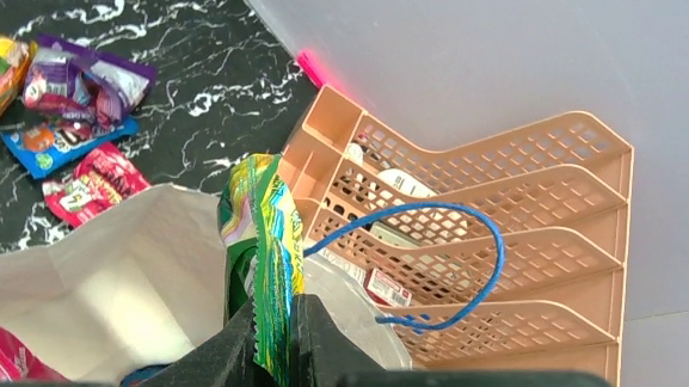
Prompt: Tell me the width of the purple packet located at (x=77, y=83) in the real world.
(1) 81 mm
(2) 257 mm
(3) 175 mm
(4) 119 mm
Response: 4

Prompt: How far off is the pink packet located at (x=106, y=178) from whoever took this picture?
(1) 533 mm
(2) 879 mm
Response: 1

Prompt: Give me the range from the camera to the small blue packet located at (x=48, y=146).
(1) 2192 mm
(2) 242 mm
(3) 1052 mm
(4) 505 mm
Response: 4

